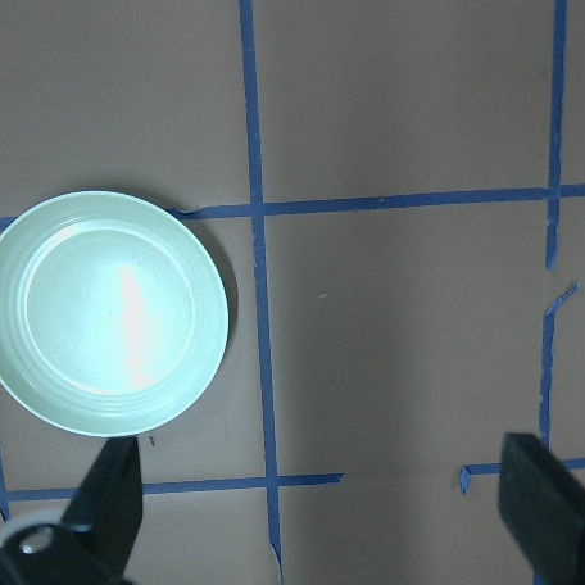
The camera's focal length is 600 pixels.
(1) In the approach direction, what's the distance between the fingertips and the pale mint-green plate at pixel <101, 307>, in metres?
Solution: It's 0.327 metres.
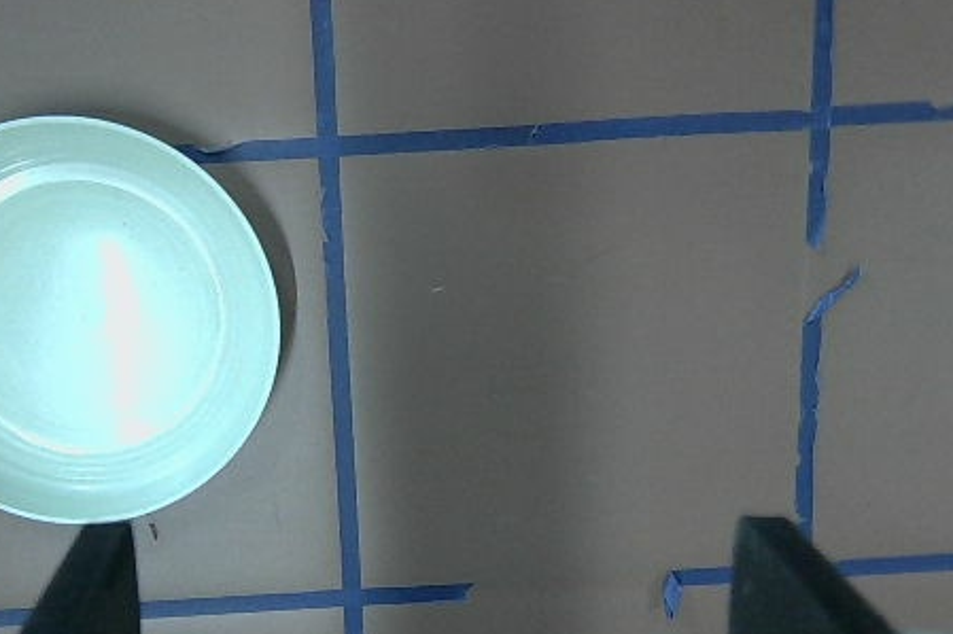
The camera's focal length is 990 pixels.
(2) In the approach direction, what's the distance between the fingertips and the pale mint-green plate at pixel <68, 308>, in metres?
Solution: It's 0.325 metres.
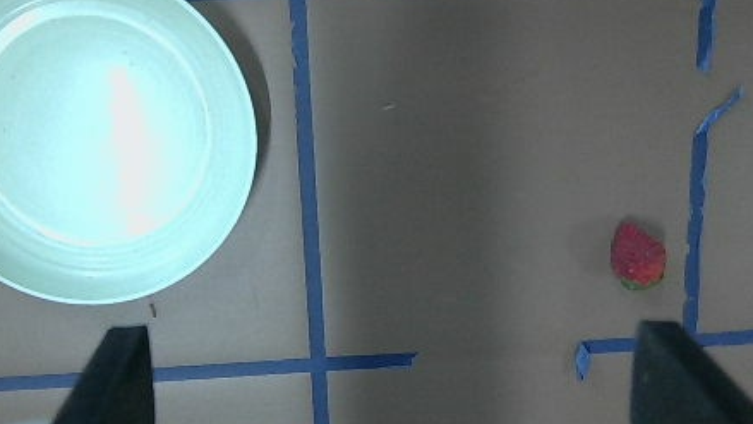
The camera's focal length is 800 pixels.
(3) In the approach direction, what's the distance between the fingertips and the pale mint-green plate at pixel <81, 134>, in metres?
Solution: It's 0.311 metres.
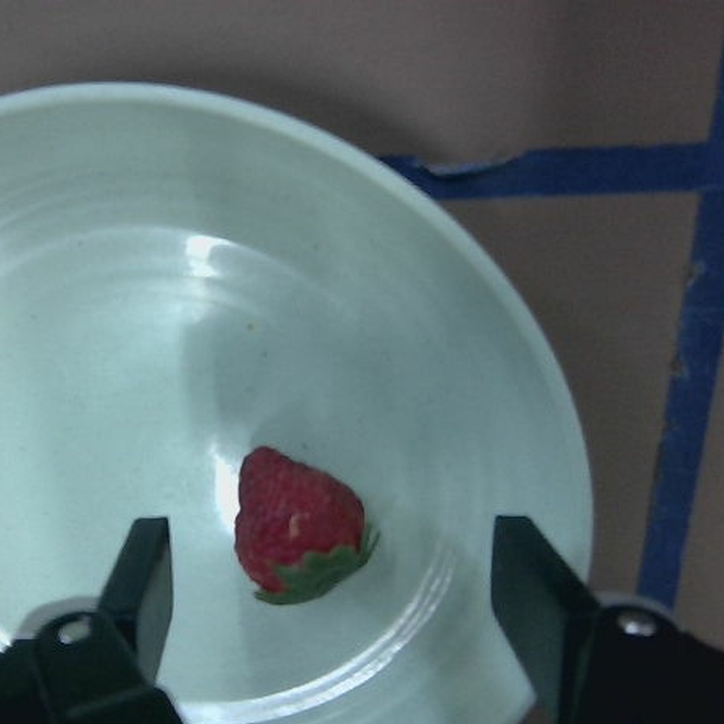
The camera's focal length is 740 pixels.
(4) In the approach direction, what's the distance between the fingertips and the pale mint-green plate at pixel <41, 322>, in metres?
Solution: It's 0.026 metres.
